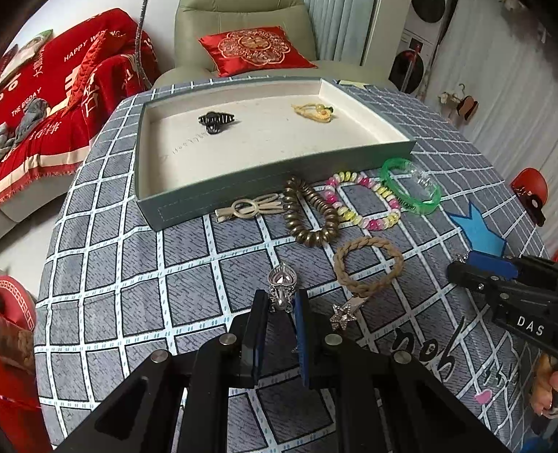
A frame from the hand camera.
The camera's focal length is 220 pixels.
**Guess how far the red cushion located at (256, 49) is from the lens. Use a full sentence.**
Relative to the camera, the red cushion located at (256, 49) sits at a depth of 0.709 m.

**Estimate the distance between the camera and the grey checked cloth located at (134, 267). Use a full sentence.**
The picture puts the grey checked cloth located at (134, 267) at a depth of 0.136 m.

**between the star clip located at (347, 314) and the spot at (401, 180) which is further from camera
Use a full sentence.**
Out of the star clip located at (347, 314) and the spot at (401, 180), the one further from the camera is the spot at (401, 180).

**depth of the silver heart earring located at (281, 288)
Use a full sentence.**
The depth of the silver heart earring located at (281, 288) is 0.134 m.

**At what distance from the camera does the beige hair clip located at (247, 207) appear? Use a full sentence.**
The camera depth at the beige hair clip located at (247, 207) is 0.171 m.

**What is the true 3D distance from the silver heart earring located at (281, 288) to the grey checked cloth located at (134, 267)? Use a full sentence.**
Measured in 3D, the distance from the silver heart earring located at (281, 288) to the grey checked cloth located at (134, 267) is 0.107 m.

